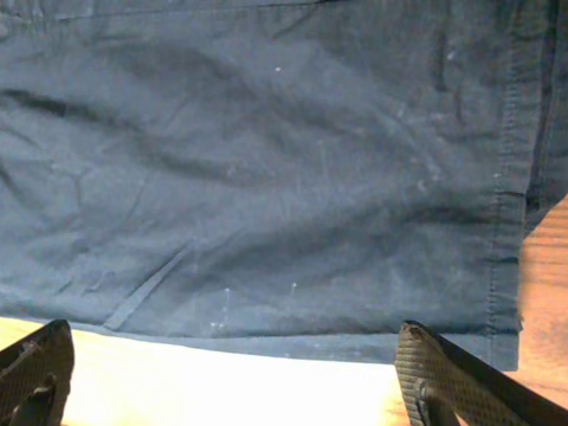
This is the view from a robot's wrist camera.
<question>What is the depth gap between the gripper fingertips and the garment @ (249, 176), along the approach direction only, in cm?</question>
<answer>16 cm forward.</answer>
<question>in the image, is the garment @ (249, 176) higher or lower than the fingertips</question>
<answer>Higher.</answer>
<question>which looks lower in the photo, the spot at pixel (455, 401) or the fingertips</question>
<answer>The spot at pixel (455, 401).</answer>
